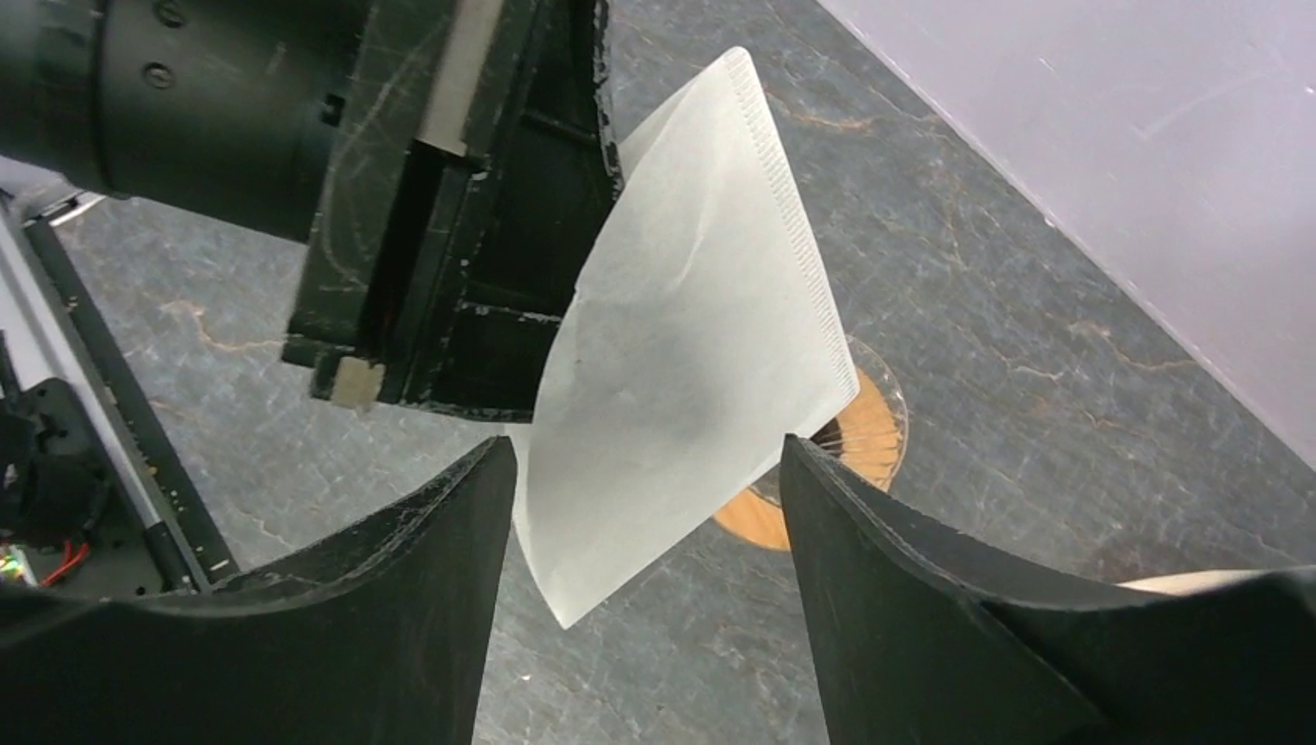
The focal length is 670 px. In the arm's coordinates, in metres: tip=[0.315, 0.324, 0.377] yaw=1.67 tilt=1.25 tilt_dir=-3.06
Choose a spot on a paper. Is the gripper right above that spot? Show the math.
Paper: at (700, 365)
Going straight down, the gripper lands at: (643, 477)
Error right in the picture ~ 0.015 m
Error up in the picture ~ 0.026 m
Picture right, in the arm's axes = (cos(yaw), sin(yaw)) = (cos(1.67), sin(1.67)) = (-0.099, 0.995)
Picture up, in the arm's axes = (-sin(yaw), cos(yaw)) = (-0.995, -0.099)
Move = error right * picture right + error up * picture up = 0.015 * (-0.099, 0.995) + 0.026 * (-0.995, -0.099) = (-0.027, 0.012) m
New position = tip + move = (0.315, 0.324) + (-0.027, 0.012) = (0.288, 0.336) m
Length of the move = sqrt((-0.027)**2 + 0.012**2) = 0.030 m
Lined up (within 0.02 m)? 0.030 >= 0.02, so no
